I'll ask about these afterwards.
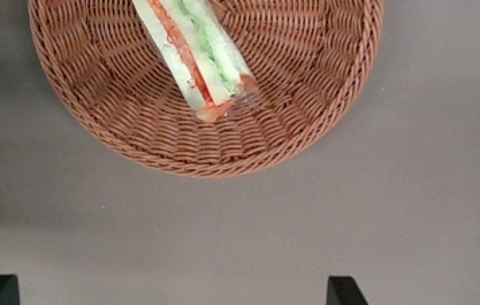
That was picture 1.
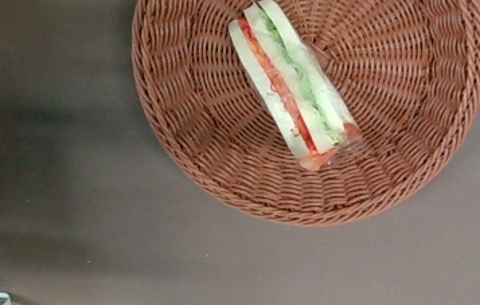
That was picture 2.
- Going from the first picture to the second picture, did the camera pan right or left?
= left
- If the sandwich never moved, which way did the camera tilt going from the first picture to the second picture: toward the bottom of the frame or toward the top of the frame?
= toward the top of the frame
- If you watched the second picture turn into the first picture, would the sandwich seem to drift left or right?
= left
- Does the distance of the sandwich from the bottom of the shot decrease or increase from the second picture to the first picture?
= increase
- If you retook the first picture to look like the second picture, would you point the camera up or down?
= up
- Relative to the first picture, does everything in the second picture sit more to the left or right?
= right
